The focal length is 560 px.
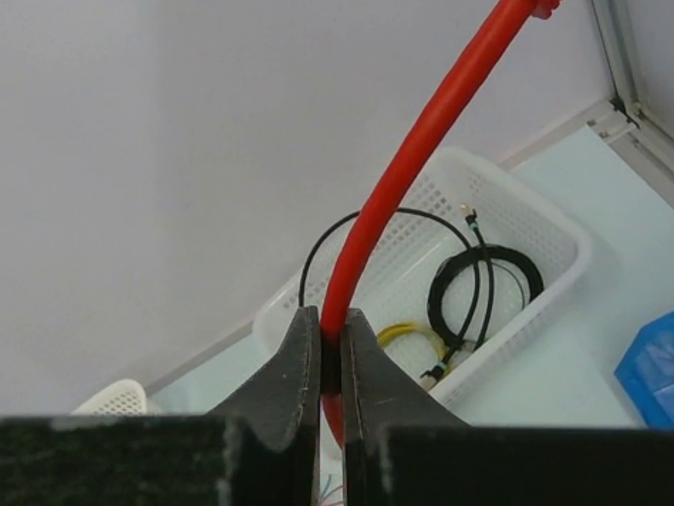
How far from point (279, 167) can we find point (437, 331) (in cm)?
28.1

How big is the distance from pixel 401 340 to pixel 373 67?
1.076 ft

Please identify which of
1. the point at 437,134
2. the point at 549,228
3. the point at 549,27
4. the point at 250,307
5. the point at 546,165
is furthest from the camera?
the point at 250,307

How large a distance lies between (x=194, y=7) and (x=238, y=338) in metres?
0.500

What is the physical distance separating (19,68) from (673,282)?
691 mm

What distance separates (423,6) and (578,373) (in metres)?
0.421

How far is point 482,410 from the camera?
23.38 inches

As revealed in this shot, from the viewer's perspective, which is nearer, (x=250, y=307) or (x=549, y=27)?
(x=549, y=27)

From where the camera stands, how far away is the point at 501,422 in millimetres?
576

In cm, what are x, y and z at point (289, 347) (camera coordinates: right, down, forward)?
(-1.0, 1.9, 11.2)

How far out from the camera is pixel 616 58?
68.7 cm

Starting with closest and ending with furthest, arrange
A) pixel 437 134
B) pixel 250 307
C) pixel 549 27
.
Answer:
pixel 437 134 < pixel 549 27 < pixel 250 307

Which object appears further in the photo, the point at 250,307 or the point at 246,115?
the point at 250,307

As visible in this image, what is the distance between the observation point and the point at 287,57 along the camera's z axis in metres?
0.608

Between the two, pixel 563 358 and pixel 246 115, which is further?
pixel 246 115

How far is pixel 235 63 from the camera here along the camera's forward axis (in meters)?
0.599

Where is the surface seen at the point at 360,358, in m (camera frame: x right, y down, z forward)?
(0.004, 0.020, 0.105)

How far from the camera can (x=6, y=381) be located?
0.853 meters

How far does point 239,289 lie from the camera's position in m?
0.829

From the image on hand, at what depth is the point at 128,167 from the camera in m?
0.653

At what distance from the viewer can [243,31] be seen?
1.898 feet

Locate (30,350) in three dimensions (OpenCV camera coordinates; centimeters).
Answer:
(-45.6, 14.5, 81.9)

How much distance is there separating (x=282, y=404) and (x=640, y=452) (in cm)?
5.9
